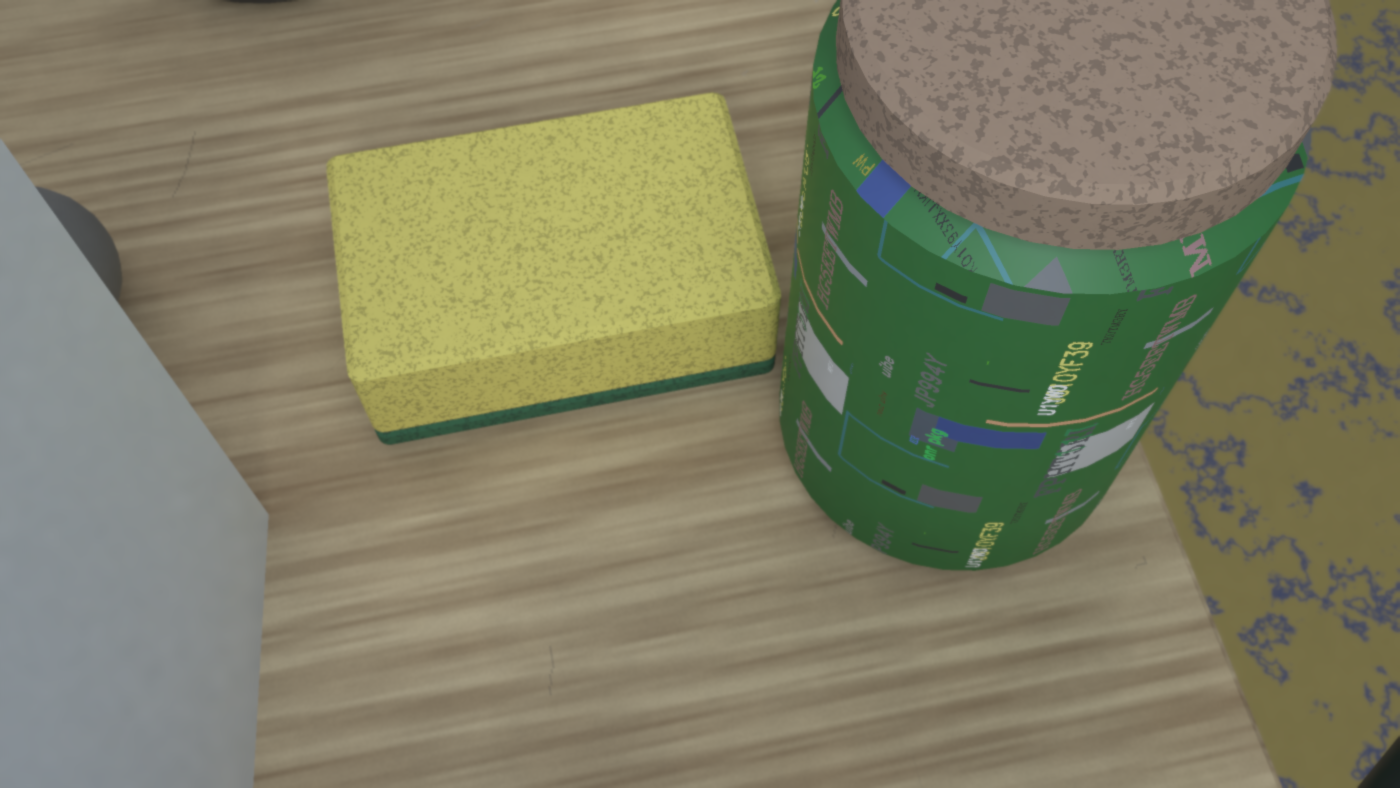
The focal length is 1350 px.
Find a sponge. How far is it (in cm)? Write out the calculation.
Pixel: (550, 267)
Endpoints: (340, 304), (763, 232)
Size in pixels = √((763 − 340)² + (304 − 232)²) = 429 px
True size ≈ 9.8 cm
Depth = focal length × true size ÷ size in pixels = 1350 × 9.8 ÷ 429 = 30.8 cm
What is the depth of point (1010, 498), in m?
0.269
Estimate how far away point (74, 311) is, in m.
0.217
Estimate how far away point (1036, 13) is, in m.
0.203
